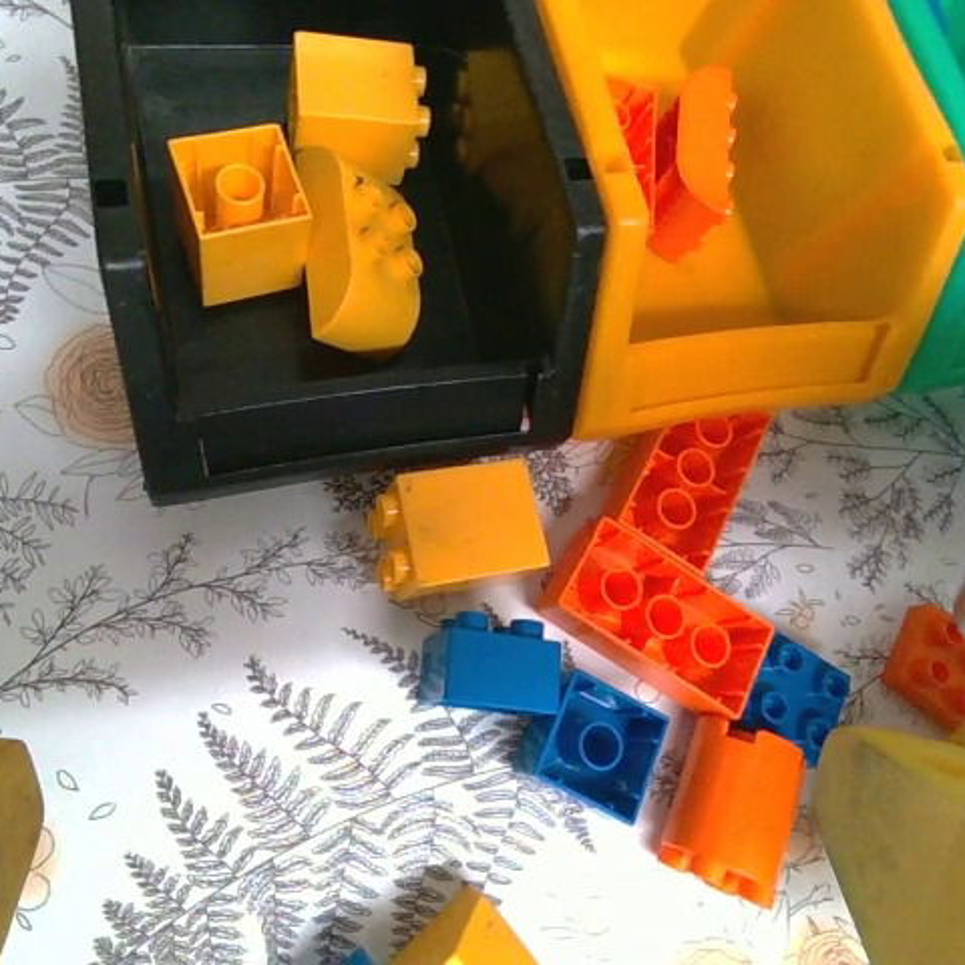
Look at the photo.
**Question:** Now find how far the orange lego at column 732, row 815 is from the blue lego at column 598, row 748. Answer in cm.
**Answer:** Straight line: 3.9 centimetres.

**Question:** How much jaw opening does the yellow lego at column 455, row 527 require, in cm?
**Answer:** 4.3 centimetres or so.

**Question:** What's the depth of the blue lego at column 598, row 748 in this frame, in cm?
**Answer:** Roughly 22.0 centimetres.

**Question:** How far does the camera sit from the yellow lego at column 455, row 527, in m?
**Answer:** 0.213 metres from the camera.

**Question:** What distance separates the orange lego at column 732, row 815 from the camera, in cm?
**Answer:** That's 21.1 centimetres.

